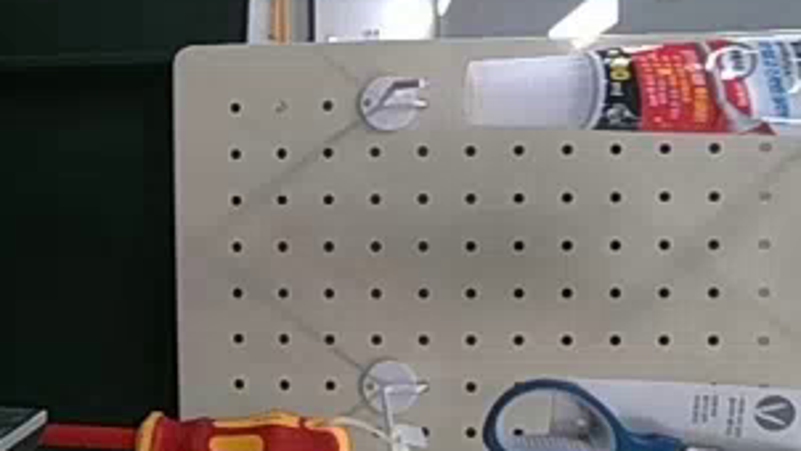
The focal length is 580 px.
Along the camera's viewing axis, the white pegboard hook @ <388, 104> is 0.354 meters out.
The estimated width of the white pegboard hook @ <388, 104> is 0.041 meters.
